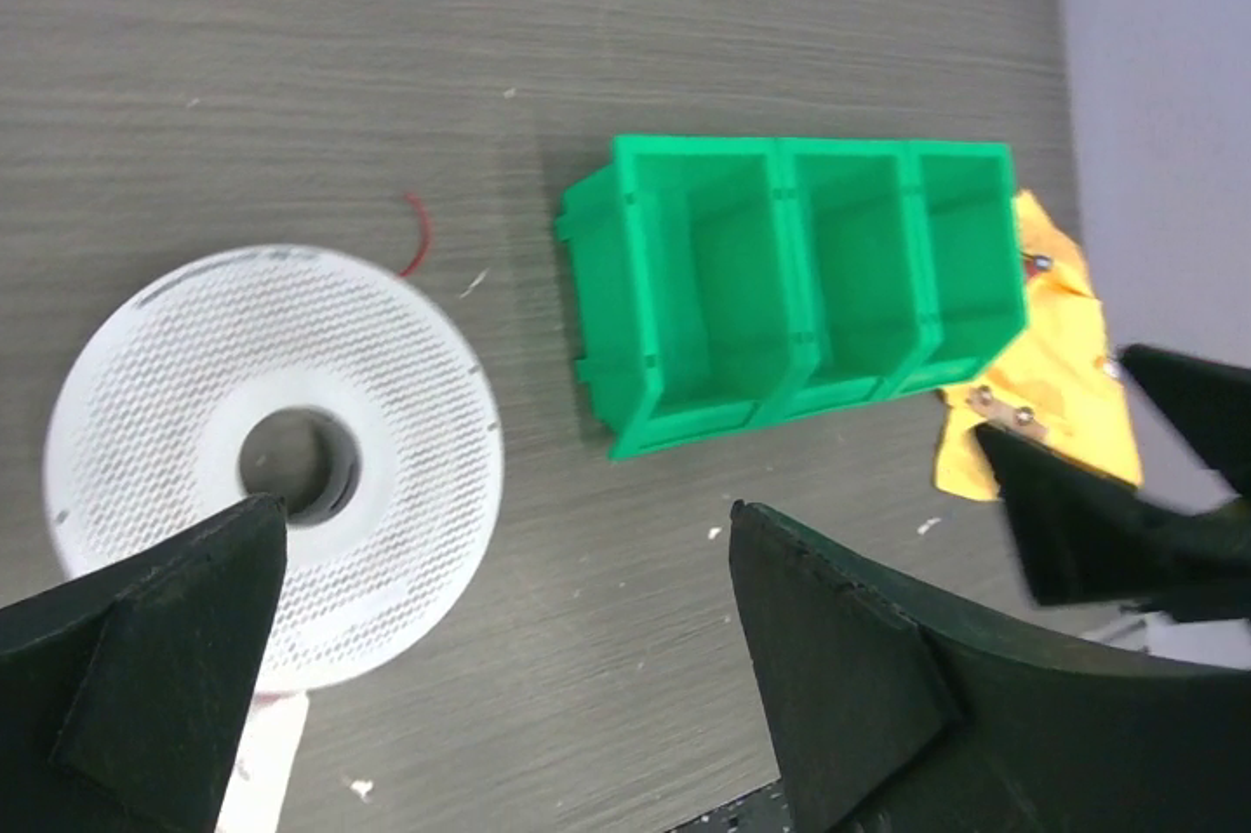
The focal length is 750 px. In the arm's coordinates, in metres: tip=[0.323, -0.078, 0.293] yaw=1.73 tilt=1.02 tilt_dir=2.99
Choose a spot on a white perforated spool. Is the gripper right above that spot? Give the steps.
White perforated spool: at (280, 327)
Going straight down, the gripper lands at: (282, 491)
Offset right in the picture ≈ -0.013 m
Offset up in the picture ≈ 0.074 m
Picture right, in the arm's axes = (cos(yaw), sin(yaw)) = (cos(1.73), sin(1.73)) = (-0.159, 0.987)
Picture up, in the arm's axes = (-sin(yaw), cos(yaw)) = (-0.987, -0.159)
Move = offset right × picture right + offset up × picture up = -0.013 × (-0.159, 0.987) + 0.074 × (-0.987, -0.159) = (-0.071, -0.025) m
Goal = tip + move = (0.323, -0.078) + (-0.071, -0.025) = (0.252, -0.103) m
Distance to move = √((-0.071)² + (-0.025)²) = 0.075 m
Lined up (within 0.02 m)? 0.075 ≥ 0.02, so no
